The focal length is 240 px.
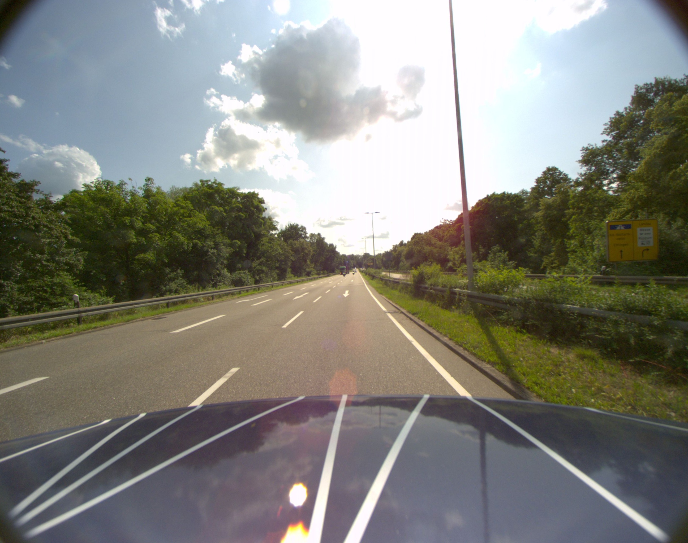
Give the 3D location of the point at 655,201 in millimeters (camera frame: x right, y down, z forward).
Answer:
(21028, -4899, 16397)

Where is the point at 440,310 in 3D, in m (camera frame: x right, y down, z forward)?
(3.30, 1.26, 8.35)

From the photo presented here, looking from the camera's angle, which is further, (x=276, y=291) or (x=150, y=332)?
(x=276, y=291)

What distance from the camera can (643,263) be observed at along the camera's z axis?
13.2 metres

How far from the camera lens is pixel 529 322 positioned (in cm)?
465

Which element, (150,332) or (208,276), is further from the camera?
(208,276)

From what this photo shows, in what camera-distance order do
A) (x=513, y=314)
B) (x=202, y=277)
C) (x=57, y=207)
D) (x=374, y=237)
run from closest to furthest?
1. (x=513, y=314)
2. (x=57, y=207)
3. (x=202, y=277)
4. (x=374, y=237)

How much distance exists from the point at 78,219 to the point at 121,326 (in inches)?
654

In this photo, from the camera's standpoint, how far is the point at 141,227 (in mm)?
17227

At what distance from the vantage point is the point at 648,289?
1199cm

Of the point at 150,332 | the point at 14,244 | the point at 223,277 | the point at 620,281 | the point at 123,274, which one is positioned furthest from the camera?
the point at 223,277

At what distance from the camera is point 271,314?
10.3 metres

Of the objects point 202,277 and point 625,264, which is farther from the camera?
point 202,277

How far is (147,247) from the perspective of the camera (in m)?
17.7

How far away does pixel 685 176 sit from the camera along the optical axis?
47.0ft

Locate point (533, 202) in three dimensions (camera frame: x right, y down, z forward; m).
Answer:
(34.51, -13.14, 44.43)

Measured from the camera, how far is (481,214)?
2036 inches

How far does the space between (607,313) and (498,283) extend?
2714 millimetres

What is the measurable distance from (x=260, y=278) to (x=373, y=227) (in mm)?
18205

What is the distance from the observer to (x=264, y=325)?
8.19 metres

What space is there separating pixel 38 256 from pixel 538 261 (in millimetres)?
53731

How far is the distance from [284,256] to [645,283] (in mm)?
36392

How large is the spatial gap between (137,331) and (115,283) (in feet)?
33.2
